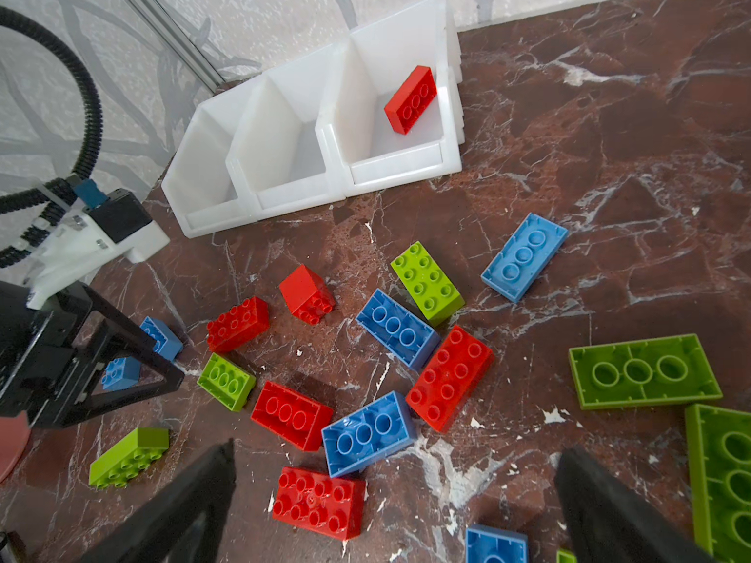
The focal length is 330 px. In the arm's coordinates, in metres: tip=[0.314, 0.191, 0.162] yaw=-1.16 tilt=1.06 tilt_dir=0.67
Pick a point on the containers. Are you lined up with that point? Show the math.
Containers: at (391, 171)
Spot straight below the gripper: (484, 471)
Error right in the picture ≈ -0.044 m
Error up in the picture ≈ 0.232 m
Picture right, in the arm's axes = (cos(yaw), sin(yaw)) = (cos(-1.16), sin(-1.16)) = (0.399, -0.917)
Picture up, in the arm's axes = (-sin(yaw), cos(yaw)) = (0.917, 0.399)
Move = error right * picture right + error up * picture up = -0.044 * (0.399, -0.917) + 0.232 * (0.917, 0.399) = (0.195, 0.133) m
Target = tip + move = (0.314, 0.191) + (0.195, 0.133) = (0.509, 0.324) m
Distance to move = sqrt(0.195^2 + 0.133^2) = 0.236 m
Lined up (within 0.02 m)? 0.236 >= 0.02, so no
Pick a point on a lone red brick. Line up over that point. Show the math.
Lone red brick: at (410, 99)
Spot straight below the gripper: (484, 471)
Error right in the picture ≈ -0.022 m
Error up in the picture ≈ 0.332 m
Picture right, in the arm's axes = (cos(yaw), sin(yaw)) = (cos(-1.16), sin(-1.16)) = (0.399, -0.917)
Picture up, in the arm's axes = (-sin(yaw), cos(yaw)) = (0.917, 0.399)
Move = error right * picture right + error up * picture up = -0.022 * (0.399, -0.917) + 0.332 * (0.917, 0.399) = (0.296, 0.153) m
Target = tip + move = (0.314, 0.191) + (0.296, 0.153) = (0.610, 0.344) m
Distance to move = sqrt(0.296^2 + 0.153^2) = 0.333 m
Lined up before moving (within 0.02 m)? 0.333 >= 0.02, so no
